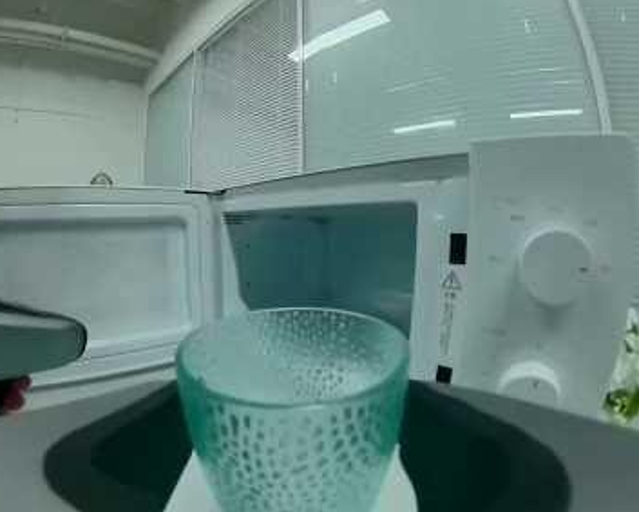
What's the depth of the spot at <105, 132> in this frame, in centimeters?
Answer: 219.2cm.
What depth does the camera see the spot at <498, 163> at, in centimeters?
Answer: 14.1cm.
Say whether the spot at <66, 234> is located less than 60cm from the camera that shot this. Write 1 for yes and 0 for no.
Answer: 1
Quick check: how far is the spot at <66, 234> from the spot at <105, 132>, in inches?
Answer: 117.7in.
